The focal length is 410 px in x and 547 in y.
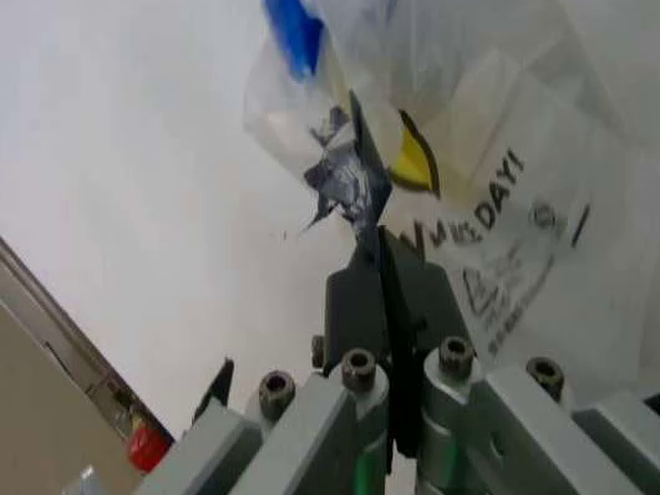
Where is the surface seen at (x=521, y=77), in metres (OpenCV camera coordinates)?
(0.177, -0.118, 0.372)

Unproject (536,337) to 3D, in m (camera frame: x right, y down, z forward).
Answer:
(0.224, 0.073, 0.436)

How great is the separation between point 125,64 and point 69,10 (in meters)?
0.092

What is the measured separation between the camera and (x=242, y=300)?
0.658 metres

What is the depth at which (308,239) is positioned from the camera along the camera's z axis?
55.9 cm

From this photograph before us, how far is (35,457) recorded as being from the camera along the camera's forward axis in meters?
1.839

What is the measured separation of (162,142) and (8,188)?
39.7 cm

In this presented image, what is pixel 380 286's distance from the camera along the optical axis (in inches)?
4.54

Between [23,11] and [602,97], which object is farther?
[23,11]

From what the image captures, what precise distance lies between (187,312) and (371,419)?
692 millimetres

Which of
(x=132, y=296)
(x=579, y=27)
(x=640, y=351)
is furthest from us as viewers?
(x=132, y=296)

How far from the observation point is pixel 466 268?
0.422 metres

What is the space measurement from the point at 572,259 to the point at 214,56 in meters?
0.445

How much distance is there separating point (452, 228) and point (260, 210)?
0.889ft

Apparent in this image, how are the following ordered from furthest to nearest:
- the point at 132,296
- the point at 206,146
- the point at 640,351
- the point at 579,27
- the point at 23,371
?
the point at 23,371
the point at 132,296
the point at 206,146
the point at 640,351
the point at 579,27

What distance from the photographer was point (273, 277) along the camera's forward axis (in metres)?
0.613

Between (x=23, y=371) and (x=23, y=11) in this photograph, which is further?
(x=23, y=371)

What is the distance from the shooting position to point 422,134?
16.24 inches

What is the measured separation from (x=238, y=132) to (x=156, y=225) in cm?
22.5

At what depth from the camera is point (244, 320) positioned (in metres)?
0.674

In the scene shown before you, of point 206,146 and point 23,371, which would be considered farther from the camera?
point 23,371

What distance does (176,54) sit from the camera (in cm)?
52.3

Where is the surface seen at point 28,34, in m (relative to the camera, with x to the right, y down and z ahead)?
(-0.443, -0.235, 0.596)
